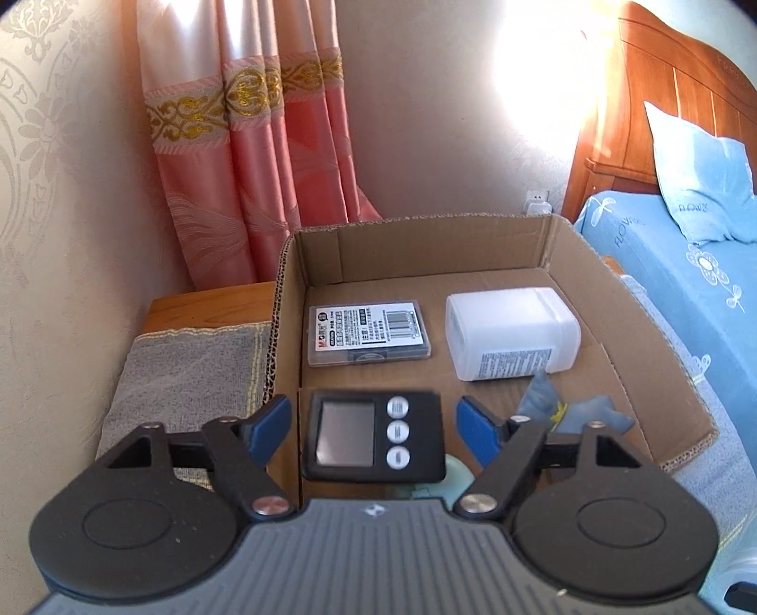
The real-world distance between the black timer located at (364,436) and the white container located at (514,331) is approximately 0.13 m.
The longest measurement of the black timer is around 0.05 m.
